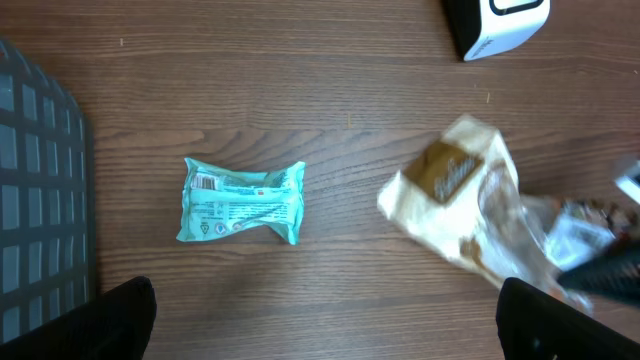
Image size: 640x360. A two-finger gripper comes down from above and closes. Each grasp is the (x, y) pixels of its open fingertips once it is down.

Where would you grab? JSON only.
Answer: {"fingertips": [[249, 237], [250, 167]]}

